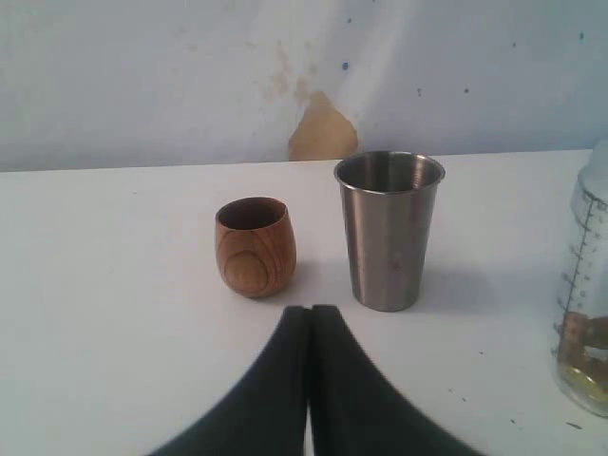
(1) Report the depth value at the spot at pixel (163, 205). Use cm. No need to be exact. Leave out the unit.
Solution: 60
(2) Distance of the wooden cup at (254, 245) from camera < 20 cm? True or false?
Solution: false
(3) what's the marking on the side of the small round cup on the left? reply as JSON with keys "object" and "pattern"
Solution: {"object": "small round cup", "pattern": "wood grain rings"}
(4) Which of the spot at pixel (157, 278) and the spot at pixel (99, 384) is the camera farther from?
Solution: spot at pixel (157, 278)
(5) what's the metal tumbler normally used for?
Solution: holding drinks
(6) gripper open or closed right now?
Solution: looks closed
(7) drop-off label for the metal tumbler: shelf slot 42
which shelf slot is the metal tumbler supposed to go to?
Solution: The metal tumbler goes to shelf slot 42.
